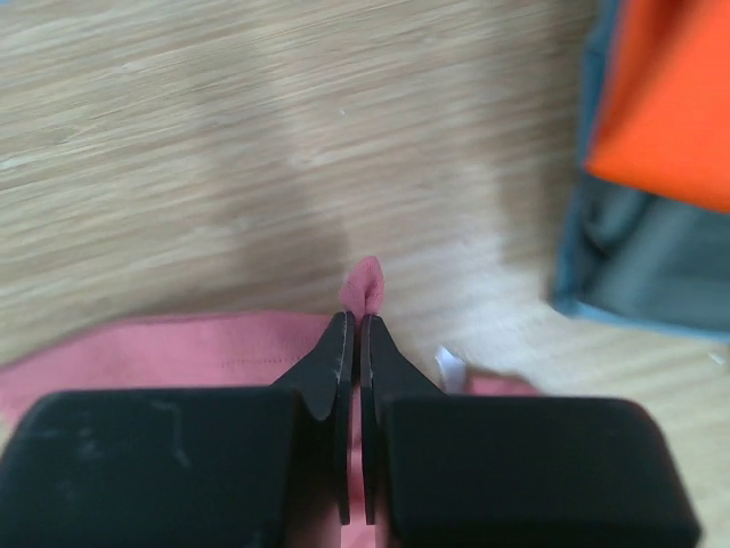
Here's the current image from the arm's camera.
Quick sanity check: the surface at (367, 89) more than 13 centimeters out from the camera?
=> yes
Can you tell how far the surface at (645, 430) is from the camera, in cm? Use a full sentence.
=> The estimated depth of the surface at (645, 430) from the camera is 3.3 centimeters.
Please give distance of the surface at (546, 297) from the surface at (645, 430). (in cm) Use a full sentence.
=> The Euclidean distance from the surface at (546, 297) to the surface at (645, 430) measures 16.4 centimeters.
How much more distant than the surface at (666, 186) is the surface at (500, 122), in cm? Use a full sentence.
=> Relative to the surface at (666, 186), the surface at (500, 122) is further back by 6.6 centimeters.
